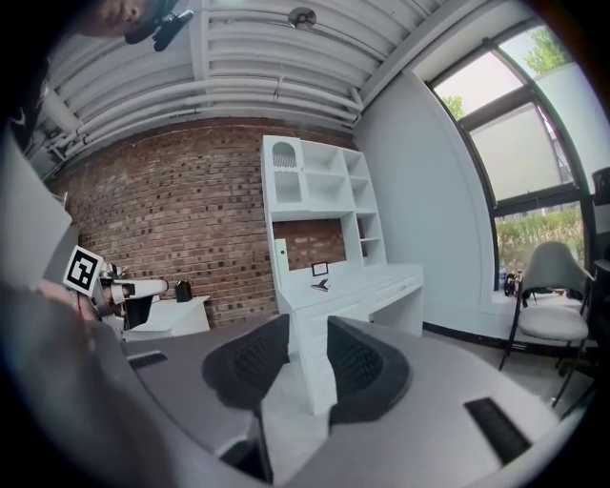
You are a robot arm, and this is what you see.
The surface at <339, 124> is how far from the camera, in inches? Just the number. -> 63.0
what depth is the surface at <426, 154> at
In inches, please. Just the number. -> 37.9
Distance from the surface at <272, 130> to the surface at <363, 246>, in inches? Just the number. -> 64.1
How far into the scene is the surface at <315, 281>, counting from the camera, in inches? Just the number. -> 41.2
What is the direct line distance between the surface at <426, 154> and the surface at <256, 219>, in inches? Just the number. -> 65.0
